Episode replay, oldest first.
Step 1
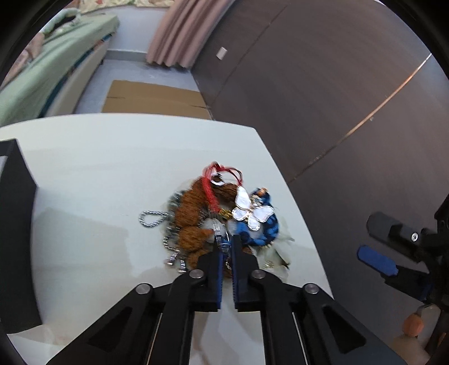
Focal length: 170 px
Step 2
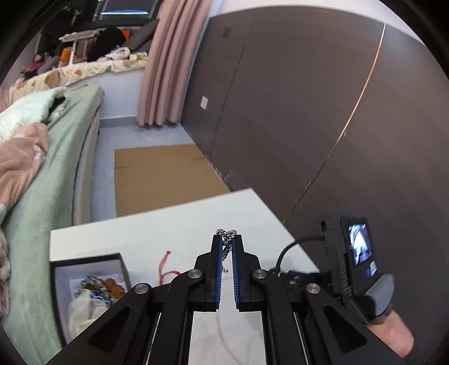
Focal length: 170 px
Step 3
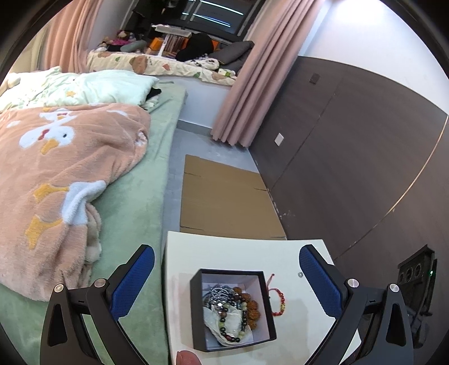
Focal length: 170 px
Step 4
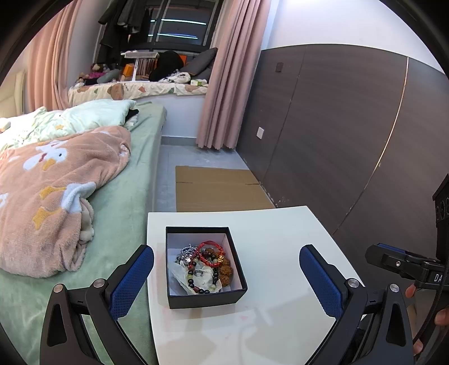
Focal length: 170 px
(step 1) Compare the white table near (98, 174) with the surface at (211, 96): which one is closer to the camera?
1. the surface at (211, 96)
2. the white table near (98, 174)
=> 2. the white table near (98, 174)
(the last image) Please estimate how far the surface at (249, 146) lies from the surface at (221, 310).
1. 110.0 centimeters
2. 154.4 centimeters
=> 2. 154.4 centimeters
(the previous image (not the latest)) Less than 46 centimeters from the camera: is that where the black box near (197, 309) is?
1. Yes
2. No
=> 1. Yes
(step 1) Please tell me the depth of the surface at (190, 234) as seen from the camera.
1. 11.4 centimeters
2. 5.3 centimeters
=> 1. 11.4 centimeters
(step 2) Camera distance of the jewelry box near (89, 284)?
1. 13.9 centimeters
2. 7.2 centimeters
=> 1. 13.9 centimeters
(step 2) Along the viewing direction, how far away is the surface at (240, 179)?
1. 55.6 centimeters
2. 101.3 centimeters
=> 2. 101.3 centimeters
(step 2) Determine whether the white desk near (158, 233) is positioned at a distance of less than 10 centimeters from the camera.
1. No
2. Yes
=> 1. No
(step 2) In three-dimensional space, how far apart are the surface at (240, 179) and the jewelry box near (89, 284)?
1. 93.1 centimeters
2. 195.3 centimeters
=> 1. 93.1 centimeters
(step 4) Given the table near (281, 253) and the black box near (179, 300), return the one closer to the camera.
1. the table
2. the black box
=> 2. the black box
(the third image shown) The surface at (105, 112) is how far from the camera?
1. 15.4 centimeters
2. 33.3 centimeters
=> 2. 33.3 centimeters
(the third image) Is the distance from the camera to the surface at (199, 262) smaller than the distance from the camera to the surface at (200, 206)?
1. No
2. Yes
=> 2. Yes
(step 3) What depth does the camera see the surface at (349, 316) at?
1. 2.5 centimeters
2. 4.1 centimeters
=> 2. 4.1 centimeters
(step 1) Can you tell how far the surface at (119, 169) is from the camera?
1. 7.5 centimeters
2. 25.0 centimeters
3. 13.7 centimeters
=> 3. 13.7 centimeters
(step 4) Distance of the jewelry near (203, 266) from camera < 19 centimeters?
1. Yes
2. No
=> 2. No
